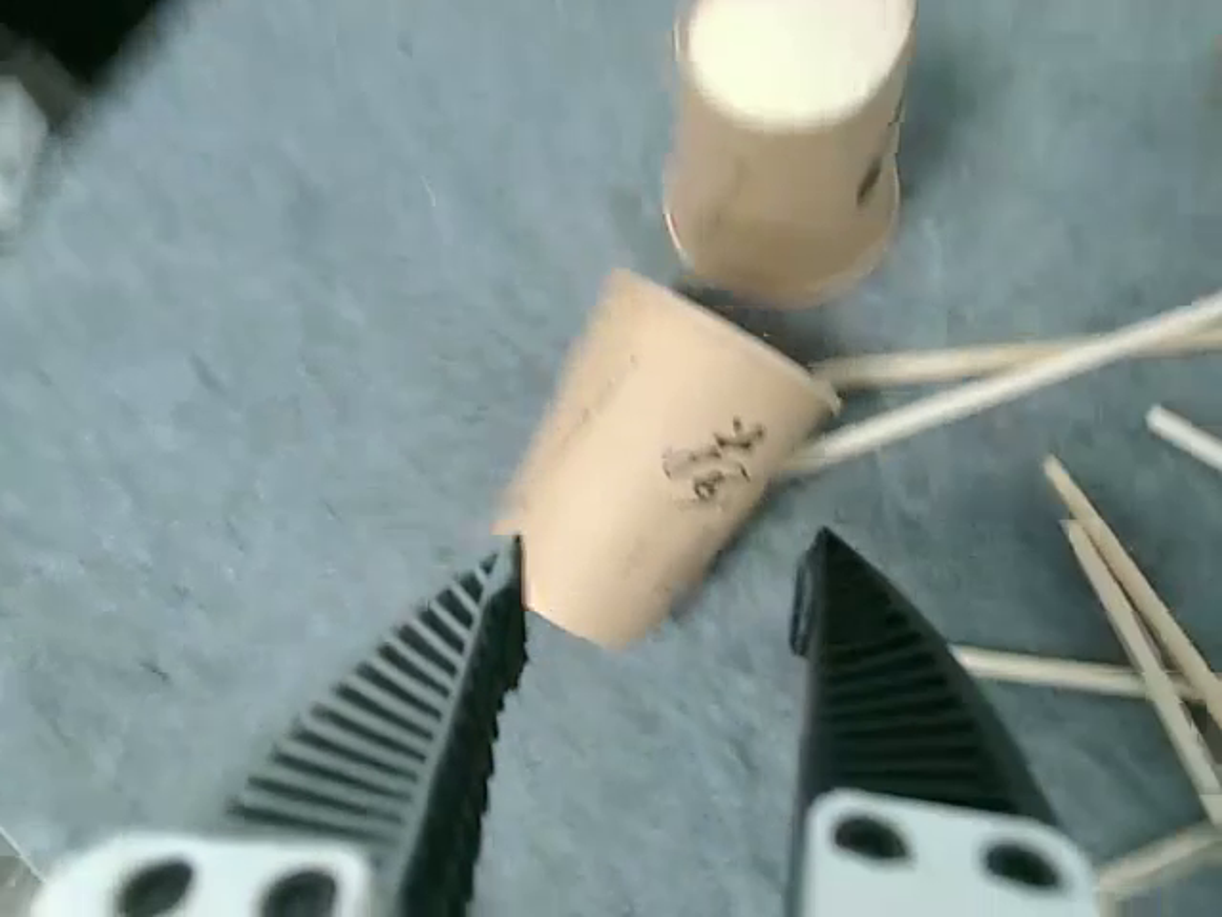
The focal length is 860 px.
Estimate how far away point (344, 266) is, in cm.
28.6
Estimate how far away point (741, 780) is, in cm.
24.5
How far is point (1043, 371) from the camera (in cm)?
24.2
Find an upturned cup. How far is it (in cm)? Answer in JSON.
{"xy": [787, 144], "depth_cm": 19.5}
